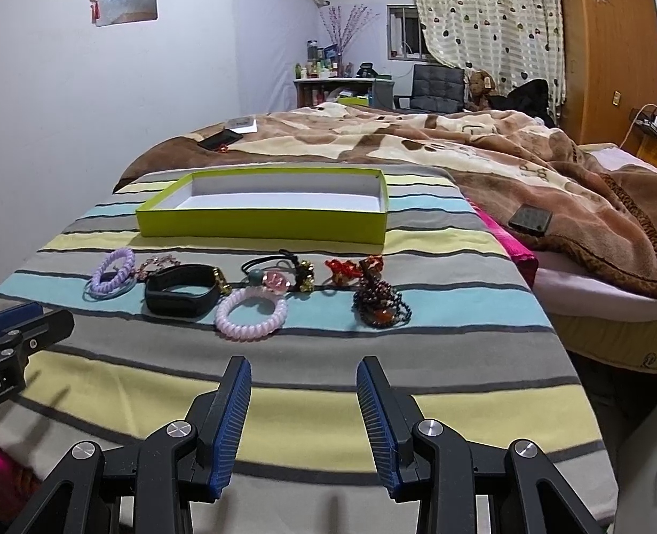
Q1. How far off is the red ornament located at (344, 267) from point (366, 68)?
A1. 268.3 centimeters

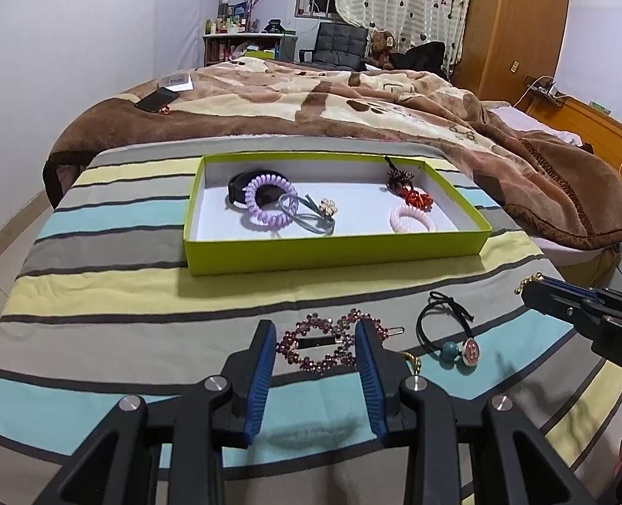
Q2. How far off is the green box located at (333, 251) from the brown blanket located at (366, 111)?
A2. 75.2 centimeters

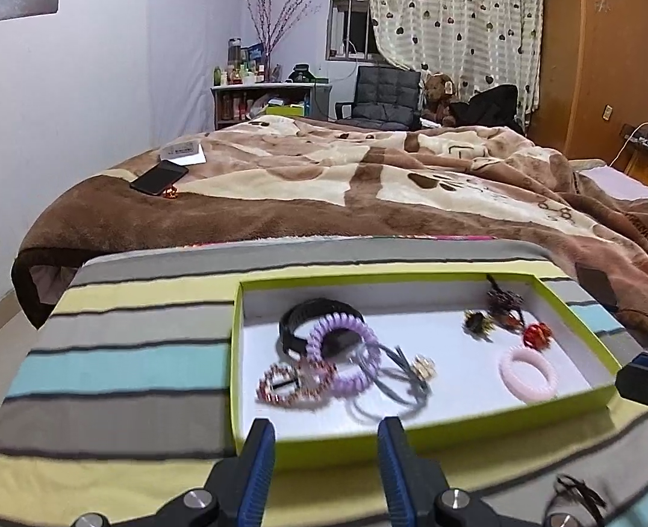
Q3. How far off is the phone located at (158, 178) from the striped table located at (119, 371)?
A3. 66.4 centimeters

